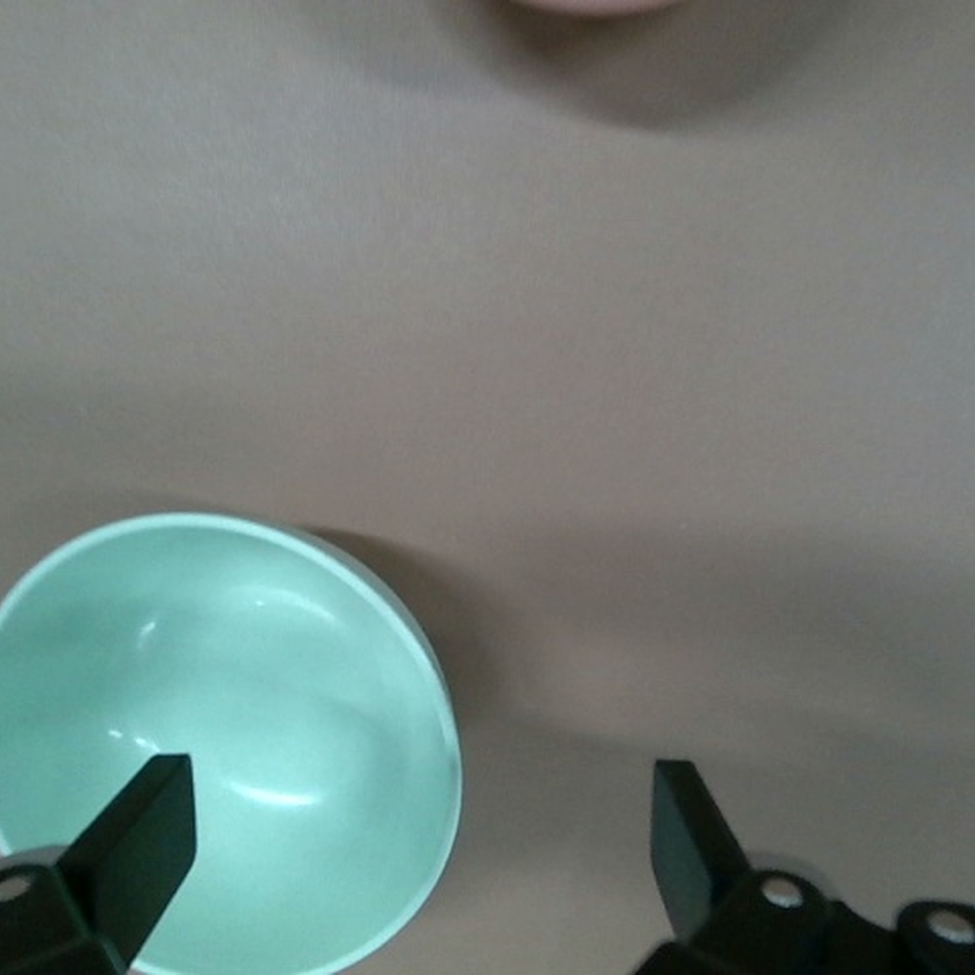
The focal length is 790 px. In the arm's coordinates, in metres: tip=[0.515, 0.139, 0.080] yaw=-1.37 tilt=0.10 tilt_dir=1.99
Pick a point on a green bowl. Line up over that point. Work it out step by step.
Green bowl: pixel (226, 640)
Where the gripper would land: (452, 705)
Gap right in the image ≈ -0.078 m
Gap up in the image ≈ 0.002 m
Image right, in the arm's axes = (cos(yaw), sin(yaw)) = (cos(-1.37), sin(-1.37)) = (0.199, -0.980)
Image up, in the arm's axes = (-sin(yaw), cos(yaw)) = (0.980, 0.199)
Move = gap right × image right + gap up × image up = -0.078 × (0.199, -0.980) + 0.002 × (0.980, 0.199) = (-0.014, 0.077) m
Target = tip + move = (0.515, 0.139) + (-0.014, 0.077) = (0.501, 0.216) m
Length of the move = √((-0.014)² + 0.077²) = 0.078 m
Lined up before the move (within 0.02 m)? 0.078 ≥ 0.02, so no
